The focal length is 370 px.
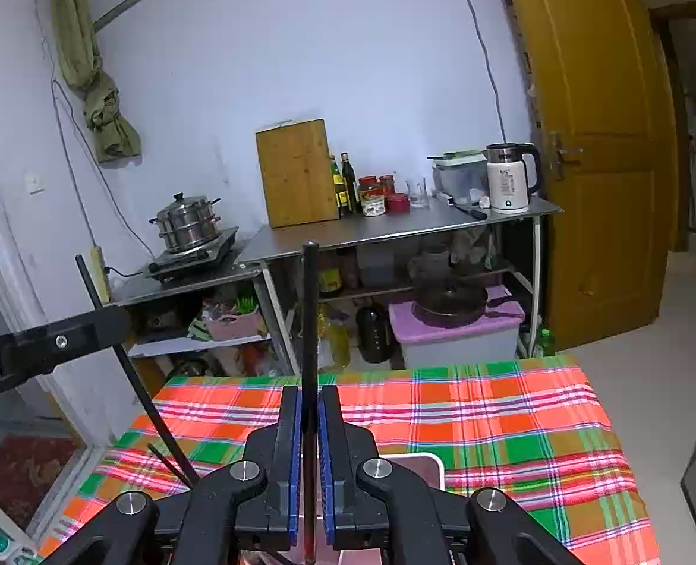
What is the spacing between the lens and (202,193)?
5.258 ft

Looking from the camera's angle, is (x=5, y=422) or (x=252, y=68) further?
(x=5, y=422)

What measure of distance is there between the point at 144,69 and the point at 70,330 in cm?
182.4

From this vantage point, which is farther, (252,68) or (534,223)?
(252,68)

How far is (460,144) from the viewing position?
1.527m

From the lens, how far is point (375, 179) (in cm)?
155.3

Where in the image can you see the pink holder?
(418, 469)

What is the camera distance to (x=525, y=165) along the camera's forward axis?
1.129 metres

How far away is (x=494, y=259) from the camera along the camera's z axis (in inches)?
62.63

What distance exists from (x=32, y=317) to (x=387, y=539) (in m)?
1.443

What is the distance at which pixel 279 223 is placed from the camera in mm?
1620

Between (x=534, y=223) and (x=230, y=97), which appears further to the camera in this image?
(x=230, y=97)

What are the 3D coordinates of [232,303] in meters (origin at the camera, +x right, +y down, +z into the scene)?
(-0.442, 0.078, 1.349)

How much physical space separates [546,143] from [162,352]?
5.797 ft

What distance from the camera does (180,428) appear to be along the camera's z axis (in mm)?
519

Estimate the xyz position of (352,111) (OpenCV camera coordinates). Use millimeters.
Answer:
(34, -747, 1481)

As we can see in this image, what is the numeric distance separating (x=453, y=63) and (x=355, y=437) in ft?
5.638

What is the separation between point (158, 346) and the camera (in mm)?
1409
